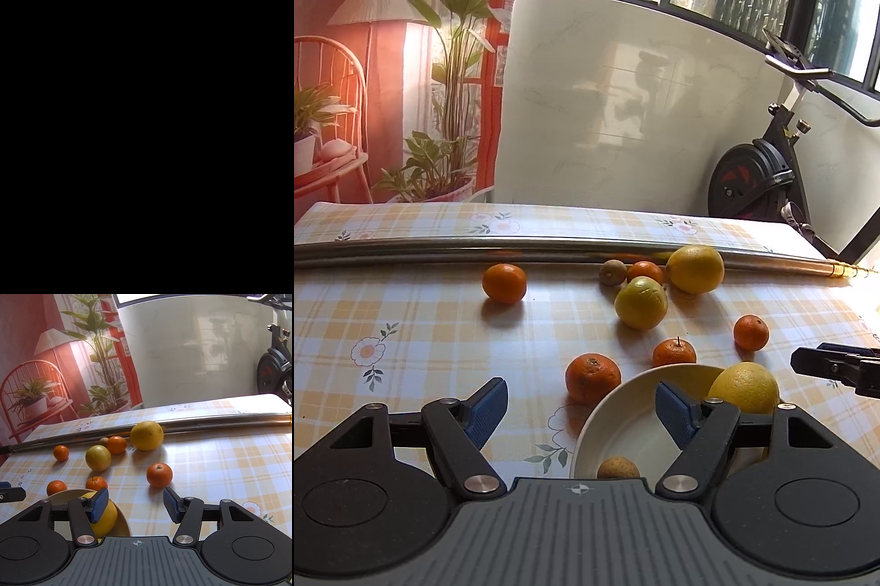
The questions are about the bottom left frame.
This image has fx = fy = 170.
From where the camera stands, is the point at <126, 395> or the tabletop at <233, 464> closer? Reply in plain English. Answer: Between the tabletop at <233, 464> and the point at <126, 395>, the nearer to the camera turns out to be the tabletop at <233, 464>.
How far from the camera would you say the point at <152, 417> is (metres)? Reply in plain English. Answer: In this image, the depth of the point at <152, 417> is roughly 0.426 m.
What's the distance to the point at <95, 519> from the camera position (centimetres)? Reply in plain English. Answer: The point at <95, 519> sits 9.3 cm from the camera.
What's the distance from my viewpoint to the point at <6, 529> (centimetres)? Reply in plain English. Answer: In this image, the depth of the point at <6, 529> is roughly 4.4 cm.
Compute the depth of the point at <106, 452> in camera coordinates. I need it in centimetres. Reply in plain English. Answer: The depth of the point at <106, 452> is 28.7 cm.
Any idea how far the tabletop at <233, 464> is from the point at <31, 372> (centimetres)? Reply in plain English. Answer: The estimated distance from the point at <31, 372> to the tabletop at <233, 464> is 101.6 cm.
